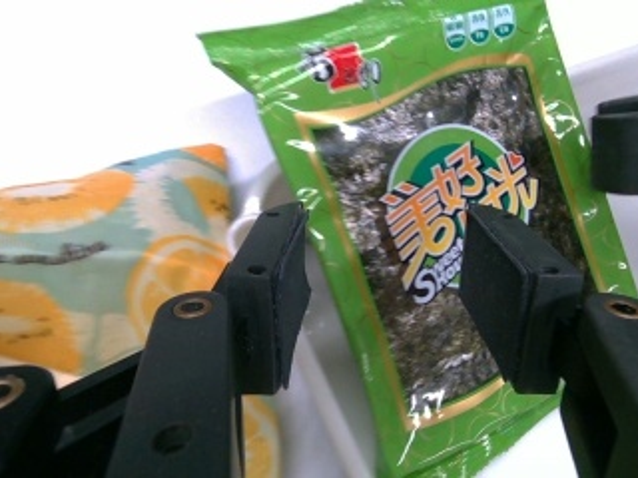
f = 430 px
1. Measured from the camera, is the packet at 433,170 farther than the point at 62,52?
no
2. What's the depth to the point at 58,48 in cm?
18.7 cm
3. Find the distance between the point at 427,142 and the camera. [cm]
12.8 cm
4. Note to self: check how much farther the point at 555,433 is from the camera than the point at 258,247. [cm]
6.1 cm
